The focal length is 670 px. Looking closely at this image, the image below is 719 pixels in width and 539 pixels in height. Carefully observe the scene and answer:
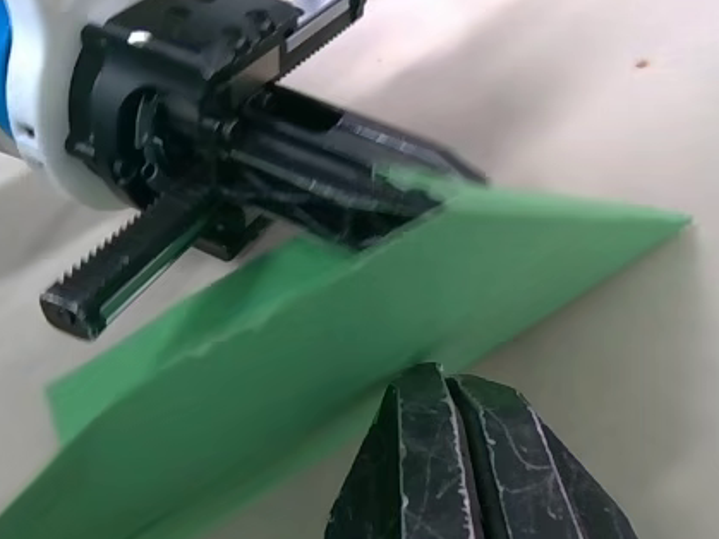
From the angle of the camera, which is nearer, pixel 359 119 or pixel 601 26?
pixel 359 119

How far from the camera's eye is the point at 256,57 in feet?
0.512

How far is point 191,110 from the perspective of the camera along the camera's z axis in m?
0.152

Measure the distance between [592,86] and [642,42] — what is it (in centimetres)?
2.6

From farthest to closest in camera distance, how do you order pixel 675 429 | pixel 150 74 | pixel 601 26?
pixel 601 26, pixel 150 74, pixel 675 429

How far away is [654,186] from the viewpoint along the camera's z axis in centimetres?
16.5

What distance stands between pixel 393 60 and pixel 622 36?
3.15 inches

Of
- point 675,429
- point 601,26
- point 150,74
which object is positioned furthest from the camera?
point 601,26

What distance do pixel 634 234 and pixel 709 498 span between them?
5.5 centimetres

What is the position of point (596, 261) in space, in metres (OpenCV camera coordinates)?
(0.049, -0.002, 0.135)

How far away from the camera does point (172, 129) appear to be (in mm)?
159

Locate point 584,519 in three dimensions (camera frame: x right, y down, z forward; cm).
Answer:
(2.2, 2.4, 6.2)

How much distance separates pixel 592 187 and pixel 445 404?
113mm

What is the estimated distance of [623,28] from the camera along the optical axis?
0.218 meters

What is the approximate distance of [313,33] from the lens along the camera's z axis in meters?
0.173

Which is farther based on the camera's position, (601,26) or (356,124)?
(601,26)

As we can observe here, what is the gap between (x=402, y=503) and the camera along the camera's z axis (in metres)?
0.063

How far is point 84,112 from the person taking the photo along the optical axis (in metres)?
0.162

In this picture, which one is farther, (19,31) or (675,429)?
(19,31)

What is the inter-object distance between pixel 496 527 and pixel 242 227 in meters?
0.137

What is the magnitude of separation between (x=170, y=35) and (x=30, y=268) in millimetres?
126

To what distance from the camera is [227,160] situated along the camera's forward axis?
160mm

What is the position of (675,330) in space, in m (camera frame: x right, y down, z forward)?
(0.065, 0.013, 0.134)
